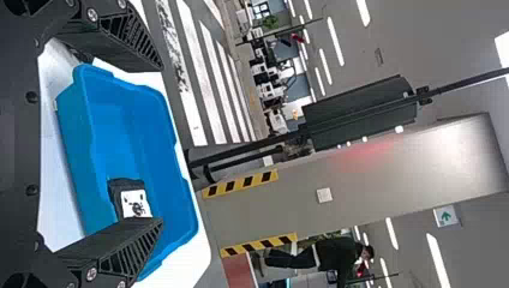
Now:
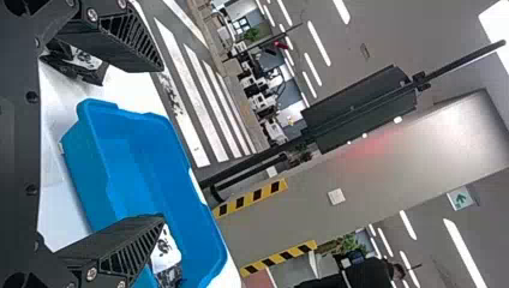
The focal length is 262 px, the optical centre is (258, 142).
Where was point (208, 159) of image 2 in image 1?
[206, 139]
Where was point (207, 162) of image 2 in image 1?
[204, 142]
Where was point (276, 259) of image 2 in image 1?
[256, 246]
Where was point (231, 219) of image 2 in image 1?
[218, 200]
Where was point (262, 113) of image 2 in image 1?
[268, 102]
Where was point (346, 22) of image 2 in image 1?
[365, 23]
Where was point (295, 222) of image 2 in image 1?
[281, 213]
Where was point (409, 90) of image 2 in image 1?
[412, 102]
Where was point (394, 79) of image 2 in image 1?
[398, 89]
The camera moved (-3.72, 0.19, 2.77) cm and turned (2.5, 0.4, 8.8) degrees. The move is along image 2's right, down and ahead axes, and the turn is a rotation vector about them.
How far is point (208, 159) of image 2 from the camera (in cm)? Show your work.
Same point in image 1: (206, 139)
Lens distortion: small
With the camera's turn undone = (206, 139) rotated by (-2.5, -0.4, -8.8) degrees = (205, 159)
Disparity in x = 205 - 208 = -3 px, too small to triangulate
Depth by eye ≈ 318.4 cm
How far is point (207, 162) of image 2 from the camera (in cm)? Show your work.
Same point in image 1: (204, 142)
Lens distortion: small
With the camera's turn undone = (204, 142) rotated by (-2.5, -0.4, -8.8) degrees = (204, 162)
Disparity in x = 204 - 207 = -3 px, too small to triangulate
Depth by eye ≈ 309.7 cm
